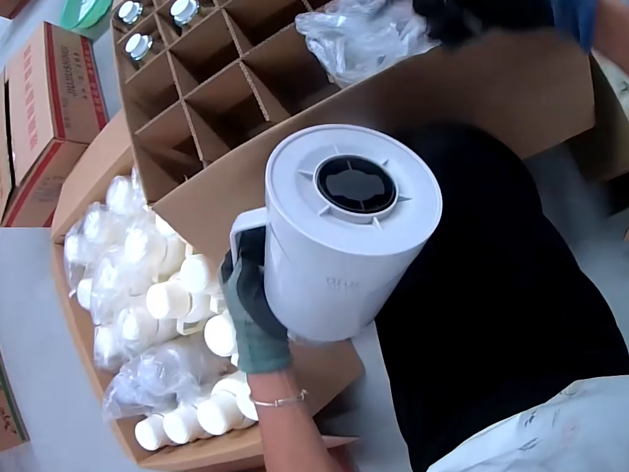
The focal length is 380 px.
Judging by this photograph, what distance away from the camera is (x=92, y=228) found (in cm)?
82.3

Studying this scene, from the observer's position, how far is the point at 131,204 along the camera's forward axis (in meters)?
0.760

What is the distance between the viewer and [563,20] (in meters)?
0.178

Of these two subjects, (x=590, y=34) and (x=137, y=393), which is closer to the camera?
(x=590, y=34)

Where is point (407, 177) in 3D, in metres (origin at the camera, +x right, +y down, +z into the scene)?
(0.070, -0.045, 0.277)

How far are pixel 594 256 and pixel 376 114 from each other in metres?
0.532

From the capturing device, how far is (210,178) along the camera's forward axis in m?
0.481

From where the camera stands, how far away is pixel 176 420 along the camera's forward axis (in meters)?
0.738

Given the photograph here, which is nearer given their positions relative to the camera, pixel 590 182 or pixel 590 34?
pixel 590 34

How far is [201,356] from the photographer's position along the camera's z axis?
2.777 feet

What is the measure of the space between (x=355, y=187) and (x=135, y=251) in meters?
0.649

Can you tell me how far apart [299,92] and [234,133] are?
0.116 m

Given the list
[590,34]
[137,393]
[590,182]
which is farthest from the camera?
[137,393]

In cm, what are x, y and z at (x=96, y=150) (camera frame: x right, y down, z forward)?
(-60.5, -24.4, 90.2)

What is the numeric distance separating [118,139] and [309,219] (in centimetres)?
80.8

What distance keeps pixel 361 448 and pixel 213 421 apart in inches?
15.22

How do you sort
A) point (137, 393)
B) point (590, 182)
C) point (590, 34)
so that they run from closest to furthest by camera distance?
point (590, 34), point (590, 182), point (137, 393)

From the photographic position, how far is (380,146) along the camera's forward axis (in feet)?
0.960

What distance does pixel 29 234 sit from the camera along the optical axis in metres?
1.575

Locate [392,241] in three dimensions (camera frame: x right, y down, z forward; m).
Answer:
(0.051, 0.004, 0.243)

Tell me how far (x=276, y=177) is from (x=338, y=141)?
0.218 feet

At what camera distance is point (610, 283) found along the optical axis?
1.839 feet
